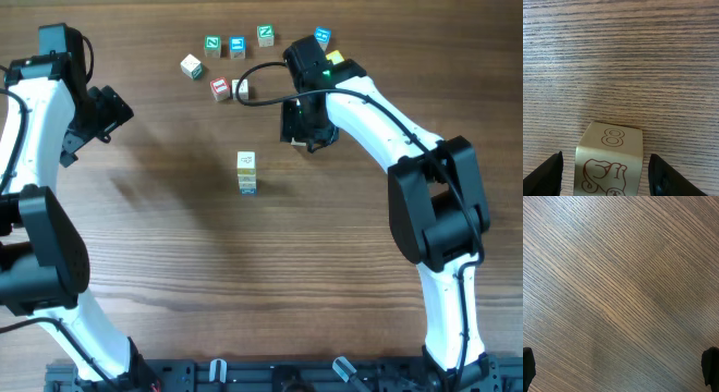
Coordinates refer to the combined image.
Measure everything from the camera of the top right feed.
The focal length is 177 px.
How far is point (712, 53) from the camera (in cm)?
8.6
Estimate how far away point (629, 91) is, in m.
0.10
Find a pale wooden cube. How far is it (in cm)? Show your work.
Position in the image: (608, 163)
Edges: (575, 158), (642, 162)
Span in the image = sqrt((642 - 575)**2 + (162 - 158)**2) = 67 px
True span ~ 3.0 cm
Depth = focal length * true span / span in the image = 177 * 3.0 / 67 = 7.9 cm
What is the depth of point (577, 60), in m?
0.10
